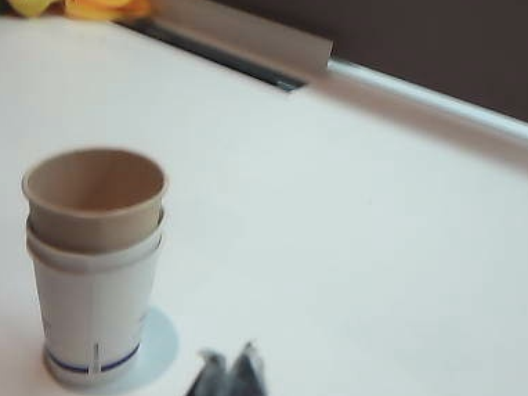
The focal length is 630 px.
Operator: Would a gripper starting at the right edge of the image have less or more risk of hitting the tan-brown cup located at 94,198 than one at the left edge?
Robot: Less.
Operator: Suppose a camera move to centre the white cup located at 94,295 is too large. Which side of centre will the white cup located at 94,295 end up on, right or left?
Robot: Right.
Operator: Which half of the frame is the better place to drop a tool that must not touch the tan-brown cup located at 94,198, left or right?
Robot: Right.
